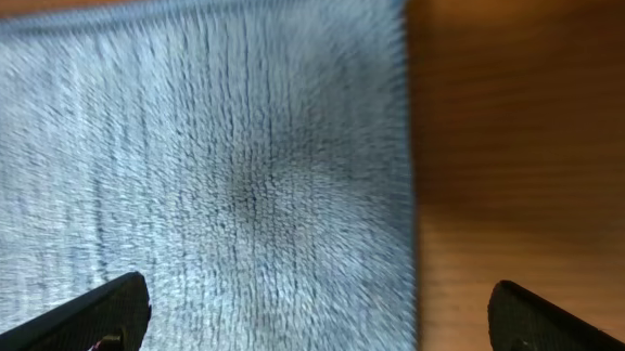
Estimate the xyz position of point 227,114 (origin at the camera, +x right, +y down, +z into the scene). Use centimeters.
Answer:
(-3.1, -2.3, 13.1)

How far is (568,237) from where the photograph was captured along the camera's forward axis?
11.3cm

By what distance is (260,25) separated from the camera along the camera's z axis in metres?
0.125

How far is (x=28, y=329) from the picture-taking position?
0.204ft

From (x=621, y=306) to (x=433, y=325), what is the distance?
0.196 feet

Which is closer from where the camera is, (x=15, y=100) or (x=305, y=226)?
(x=305, y=226)

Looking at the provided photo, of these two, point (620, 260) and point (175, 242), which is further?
point (175, 242)

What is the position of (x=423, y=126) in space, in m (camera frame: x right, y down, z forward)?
(0.038, -0.017, 0.119)

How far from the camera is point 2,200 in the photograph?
157 mm

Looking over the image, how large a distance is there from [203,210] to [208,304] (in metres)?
0.039

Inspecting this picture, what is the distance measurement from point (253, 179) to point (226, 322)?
0.195 feet

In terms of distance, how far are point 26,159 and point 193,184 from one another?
79mm

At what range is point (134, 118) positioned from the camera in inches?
5.44

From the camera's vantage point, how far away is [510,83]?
0.112m

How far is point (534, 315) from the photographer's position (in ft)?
0.246

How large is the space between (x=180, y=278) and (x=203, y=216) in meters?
0.028

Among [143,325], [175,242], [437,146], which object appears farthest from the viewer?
[175,242]

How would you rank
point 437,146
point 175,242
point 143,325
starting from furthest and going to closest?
point 175,242, point 437,146, point 143,325

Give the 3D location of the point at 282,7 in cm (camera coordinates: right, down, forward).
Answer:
(-1.0, -5.9, 12.3)

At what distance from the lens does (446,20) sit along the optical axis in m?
0.114

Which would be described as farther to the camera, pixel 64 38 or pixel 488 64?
pixel 64 38

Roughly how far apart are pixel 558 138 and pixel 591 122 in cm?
1.0

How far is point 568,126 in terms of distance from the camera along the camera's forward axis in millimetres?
110
